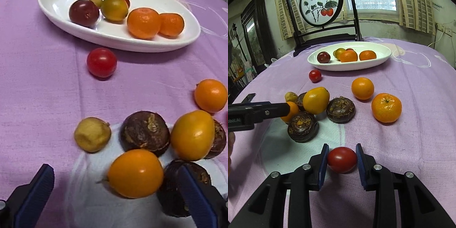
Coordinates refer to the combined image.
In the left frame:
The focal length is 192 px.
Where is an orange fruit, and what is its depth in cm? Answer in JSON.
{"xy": [136, 174], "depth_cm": 11.7}
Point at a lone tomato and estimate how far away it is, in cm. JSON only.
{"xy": [101, 62], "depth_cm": 17.8}
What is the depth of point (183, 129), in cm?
13.6
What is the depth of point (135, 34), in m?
0.231
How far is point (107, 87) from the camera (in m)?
0.189
